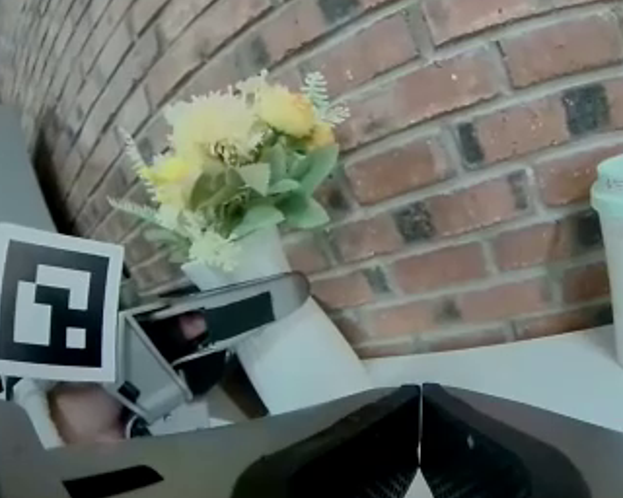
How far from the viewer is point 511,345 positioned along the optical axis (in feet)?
0.888

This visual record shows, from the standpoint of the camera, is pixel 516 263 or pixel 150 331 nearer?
pixel 150 331

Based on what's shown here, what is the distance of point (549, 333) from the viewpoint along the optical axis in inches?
10.08

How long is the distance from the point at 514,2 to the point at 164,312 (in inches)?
13.11

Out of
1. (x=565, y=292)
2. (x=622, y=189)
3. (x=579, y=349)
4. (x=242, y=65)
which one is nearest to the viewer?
(x=622, y=189)

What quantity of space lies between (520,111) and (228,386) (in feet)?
1.467

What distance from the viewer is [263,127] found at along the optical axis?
0.615 feet

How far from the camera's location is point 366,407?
0.293 feet

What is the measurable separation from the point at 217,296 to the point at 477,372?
272 mm

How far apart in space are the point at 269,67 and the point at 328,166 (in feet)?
0.576

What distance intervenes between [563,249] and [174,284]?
24.60 inches

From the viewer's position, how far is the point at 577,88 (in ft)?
0.520

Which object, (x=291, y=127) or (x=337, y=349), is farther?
(x=337, y=349)

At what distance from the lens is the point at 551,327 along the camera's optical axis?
252 mm

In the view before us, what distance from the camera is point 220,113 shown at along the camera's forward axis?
0.182 meters

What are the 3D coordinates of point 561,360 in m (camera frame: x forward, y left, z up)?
(0.211, -0.241, -0.119)

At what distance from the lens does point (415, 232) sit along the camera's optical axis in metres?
0.294

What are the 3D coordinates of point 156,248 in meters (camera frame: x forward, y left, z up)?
(0.554, 0.286, 0.001)

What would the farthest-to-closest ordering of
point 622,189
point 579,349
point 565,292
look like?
1. point 565,292
2. point 579,349
3. point 622,189

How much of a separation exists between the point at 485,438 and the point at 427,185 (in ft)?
0.810

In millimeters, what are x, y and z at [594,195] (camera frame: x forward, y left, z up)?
(139, -192, 39)

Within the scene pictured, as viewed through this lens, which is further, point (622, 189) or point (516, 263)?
point (516, 263)

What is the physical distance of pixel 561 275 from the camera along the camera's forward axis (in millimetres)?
226
